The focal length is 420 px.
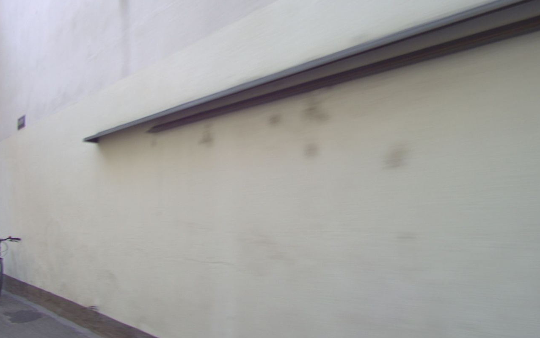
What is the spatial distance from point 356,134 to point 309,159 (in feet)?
1.19

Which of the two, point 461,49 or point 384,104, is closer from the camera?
point 461,49

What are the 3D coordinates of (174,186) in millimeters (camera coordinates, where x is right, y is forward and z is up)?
(-859, 3821, -160)

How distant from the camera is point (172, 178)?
12.6ft

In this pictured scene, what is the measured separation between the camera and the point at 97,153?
5.08 meters

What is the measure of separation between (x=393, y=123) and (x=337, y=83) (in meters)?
0.47

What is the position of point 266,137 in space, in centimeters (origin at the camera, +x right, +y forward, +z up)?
(-2, 301, 21)

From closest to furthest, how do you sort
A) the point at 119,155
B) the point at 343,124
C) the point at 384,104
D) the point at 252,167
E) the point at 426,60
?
the point at 426,60 < the point at 384,104 < the point at 343,124 < the point at 252,167 < the point at 119,155

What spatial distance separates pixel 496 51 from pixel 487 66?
0.07 meters

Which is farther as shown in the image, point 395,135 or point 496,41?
point 395,135

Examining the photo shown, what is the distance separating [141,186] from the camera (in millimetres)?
4228

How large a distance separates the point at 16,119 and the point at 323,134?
23.5ft

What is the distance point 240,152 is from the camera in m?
3.22

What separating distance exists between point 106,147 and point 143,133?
0.88 meters

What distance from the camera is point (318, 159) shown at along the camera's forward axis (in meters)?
2.65

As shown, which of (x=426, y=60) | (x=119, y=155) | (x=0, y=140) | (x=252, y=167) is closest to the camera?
(x=426, y=60)

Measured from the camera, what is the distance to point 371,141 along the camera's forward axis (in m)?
2.41

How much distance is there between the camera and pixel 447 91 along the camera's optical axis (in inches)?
83.7

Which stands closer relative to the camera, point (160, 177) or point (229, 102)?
point (229, 102)

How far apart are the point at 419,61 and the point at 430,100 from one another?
23cm

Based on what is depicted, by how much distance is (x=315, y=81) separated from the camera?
2.63 meters

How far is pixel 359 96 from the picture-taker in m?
2.47

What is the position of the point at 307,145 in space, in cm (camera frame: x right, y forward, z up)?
(24, 271, 14)
